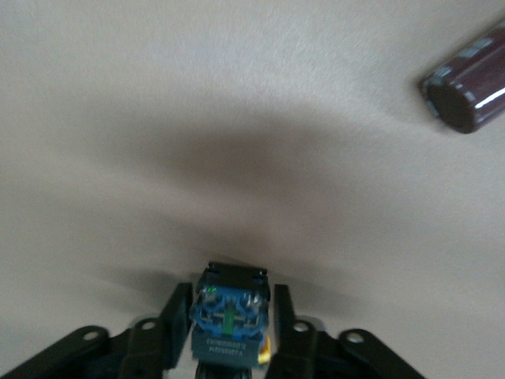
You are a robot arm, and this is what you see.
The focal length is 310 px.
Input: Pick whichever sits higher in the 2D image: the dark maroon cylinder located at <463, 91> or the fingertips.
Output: The dark maroon cylinder located at <463, 91>
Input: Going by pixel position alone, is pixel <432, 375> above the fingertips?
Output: No
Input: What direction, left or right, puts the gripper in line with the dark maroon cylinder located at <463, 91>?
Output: Right
